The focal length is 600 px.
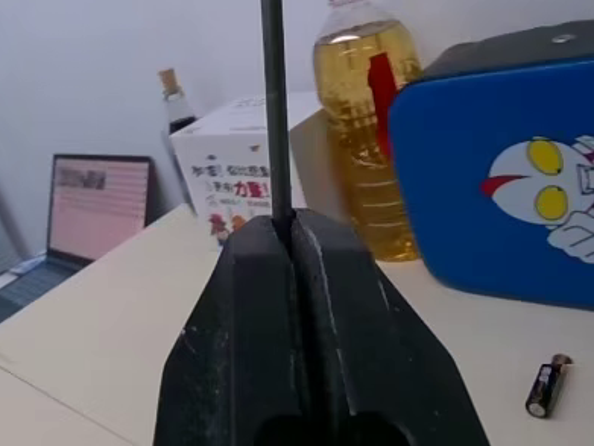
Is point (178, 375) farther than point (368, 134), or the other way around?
point (368, 134)

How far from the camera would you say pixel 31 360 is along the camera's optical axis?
2.008ft

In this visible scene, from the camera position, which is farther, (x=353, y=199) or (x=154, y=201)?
(x=154, y=201)

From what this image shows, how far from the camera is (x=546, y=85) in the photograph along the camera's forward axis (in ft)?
1.387

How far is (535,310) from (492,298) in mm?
35

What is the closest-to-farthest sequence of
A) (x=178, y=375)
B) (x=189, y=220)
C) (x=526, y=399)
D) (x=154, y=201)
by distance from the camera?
1. (x=178, y=375)
2. (x=526, y=399)
3. (x=189, y=220)
4. (x=154, y=201)

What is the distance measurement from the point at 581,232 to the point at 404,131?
0.147 meters

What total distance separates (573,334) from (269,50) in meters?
0.438

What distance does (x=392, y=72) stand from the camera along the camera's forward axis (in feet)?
1.782

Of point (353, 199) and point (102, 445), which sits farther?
point (353, 199)

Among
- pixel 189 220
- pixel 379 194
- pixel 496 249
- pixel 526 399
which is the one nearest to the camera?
pixel 526 399

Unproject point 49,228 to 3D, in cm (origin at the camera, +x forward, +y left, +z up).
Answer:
(122.8, 52.8, -1.2)

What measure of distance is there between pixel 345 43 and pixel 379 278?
1.678 feet

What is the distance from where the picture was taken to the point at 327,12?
658mm

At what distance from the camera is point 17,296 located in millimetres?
1117

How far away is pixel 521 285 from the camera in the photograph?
19.67 inches

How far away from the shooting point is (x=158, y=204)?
1.019 meters

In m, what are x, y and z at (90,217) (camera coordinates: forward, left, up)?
(1.111, 0.395, 0.010)

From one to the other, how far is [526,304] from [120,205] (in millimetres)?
731

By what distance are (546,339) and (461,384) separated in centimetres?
43.9

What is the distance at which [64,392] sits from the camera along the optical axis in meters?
0.548

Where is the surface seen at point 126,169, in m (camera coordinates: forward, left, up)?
(1.020, 0.298, 0.095)

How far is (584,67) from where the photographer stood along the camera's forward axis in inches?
15.94
